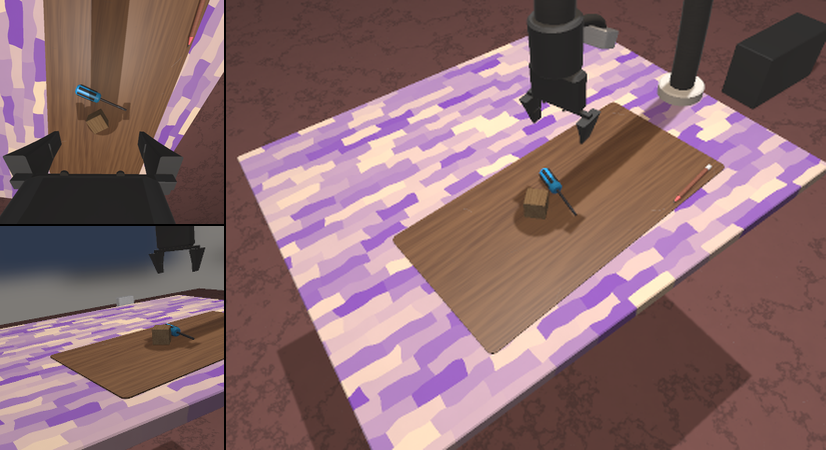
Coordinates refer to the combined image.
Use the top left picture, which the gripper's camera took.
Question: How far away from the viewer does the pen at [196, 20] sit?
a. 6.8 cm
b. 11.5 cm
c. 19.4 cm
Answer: c

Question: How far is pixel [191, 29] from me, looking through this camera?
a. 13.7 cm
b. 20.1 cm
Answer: b

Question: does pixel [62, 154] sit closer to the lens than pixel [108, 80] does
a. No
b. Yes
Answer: a

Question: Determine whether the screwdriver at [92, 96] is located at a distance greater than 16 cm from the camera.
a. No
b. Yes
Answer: b

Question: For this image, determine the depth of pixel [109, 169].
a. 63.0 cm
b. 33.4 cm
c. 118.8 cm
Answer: b

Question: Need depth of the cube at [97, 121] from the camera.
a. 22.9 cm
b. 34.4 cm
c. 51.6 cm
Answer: a

